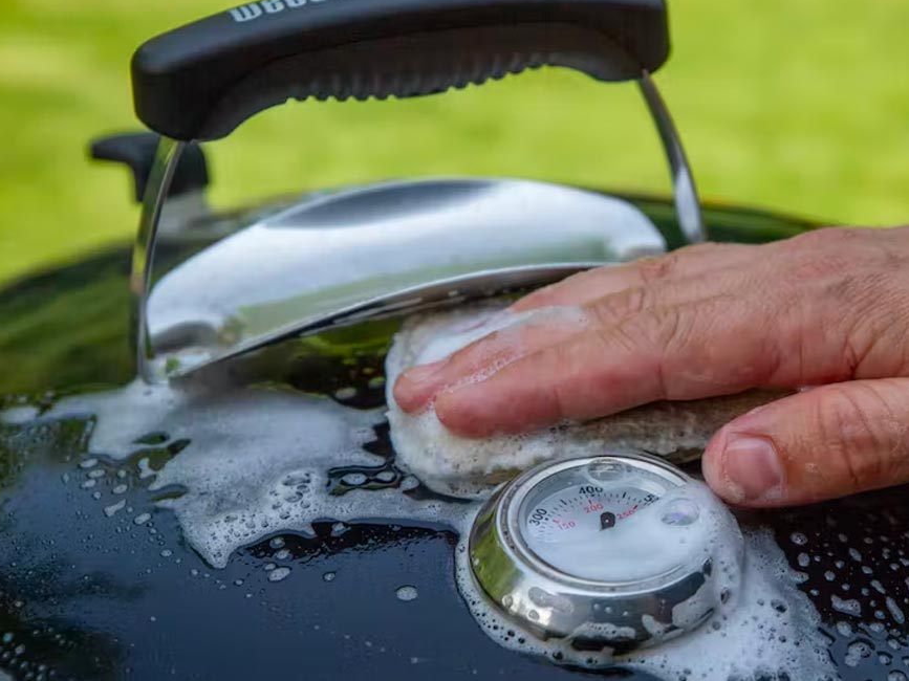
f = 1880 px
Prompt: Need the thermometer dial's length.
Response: Approximately 6.1 cm

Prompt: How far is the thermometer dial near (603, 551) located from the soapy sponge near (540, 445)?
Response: Approximately 4.7 cm

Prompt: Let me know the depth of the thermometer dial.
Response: Approximately 42.8 cm

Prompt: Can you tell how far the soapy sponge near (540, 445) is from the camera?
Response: Approximately 46.6 cm

